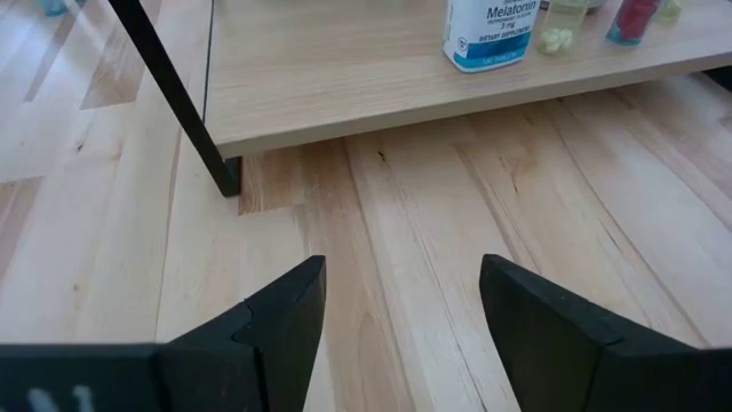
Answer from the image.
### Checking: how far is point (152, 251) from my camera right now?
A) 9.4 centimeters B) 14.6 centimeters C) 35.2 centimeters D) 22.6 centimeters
D

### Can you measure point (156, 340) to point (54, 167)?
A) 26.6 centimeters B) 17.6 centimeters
B

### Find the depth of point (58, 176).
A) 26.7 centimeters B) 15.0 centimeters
A

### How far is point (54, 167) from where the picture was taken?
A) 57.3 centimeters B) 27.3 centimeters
B

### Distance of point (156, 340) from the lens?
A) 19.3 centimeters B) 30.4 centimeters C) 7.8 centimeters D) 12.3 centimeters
A

